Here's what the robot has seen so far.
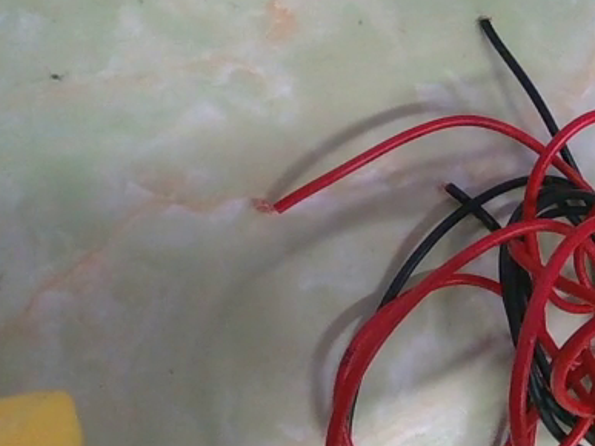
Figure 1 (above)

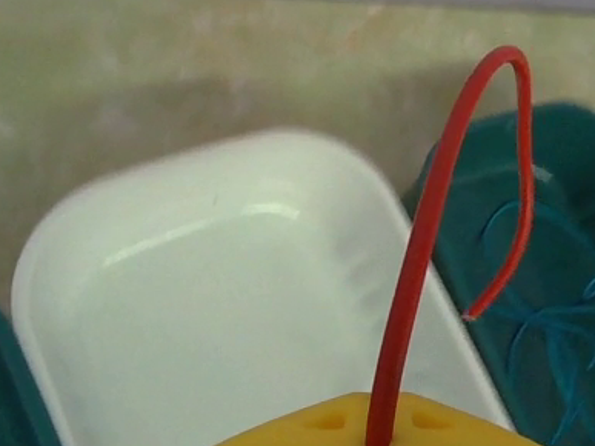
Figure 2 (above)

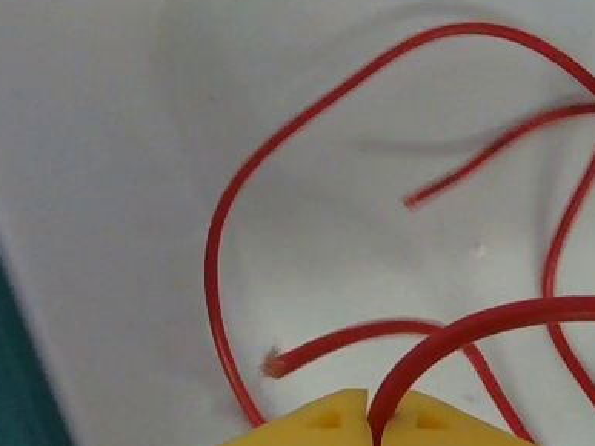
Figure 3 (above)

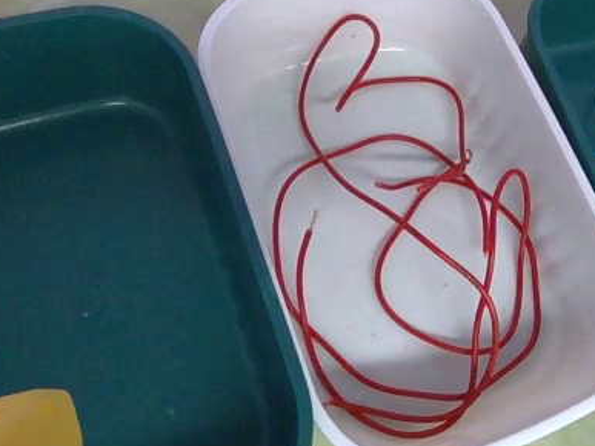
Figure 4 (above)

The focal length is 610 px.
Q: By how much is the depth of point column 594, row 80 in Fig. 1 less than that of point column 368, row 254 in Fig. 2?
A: 8.9cm
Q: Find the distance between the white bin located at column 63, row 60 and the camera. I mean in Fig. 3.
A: approx. 15.2cm
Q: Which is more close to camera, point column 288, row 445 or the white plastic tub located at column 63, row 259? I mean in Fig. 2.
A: point column 288, row 445
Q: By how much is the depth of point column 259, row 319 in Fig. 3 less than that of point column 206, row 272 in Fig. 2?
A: 13.9cm
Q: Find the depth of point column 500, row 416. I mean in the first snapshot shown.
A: approx. 17.6cm
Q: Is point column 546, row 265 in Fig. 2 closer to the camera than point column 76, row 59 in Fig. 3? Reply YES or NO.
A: NO
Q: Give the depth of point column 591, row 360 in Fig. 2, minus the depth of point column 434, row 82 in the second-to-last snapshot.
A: 20.1cm
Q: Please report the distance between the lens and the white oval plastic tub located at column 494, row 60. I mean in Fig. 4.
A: approx. 32.0cm
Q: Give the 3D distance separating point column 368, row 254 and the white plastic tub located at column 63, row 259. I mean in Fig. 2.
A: approx. 13.9cm
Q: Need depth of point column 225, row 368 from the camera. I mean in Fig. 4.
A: approx. 29.8cm
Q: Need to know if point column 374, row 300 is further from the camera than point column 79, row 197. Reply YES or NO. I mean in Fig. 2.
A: YES
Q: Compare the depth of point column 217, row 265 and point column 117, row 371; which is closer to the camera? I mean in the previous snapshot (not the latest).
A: point column 117, row 371
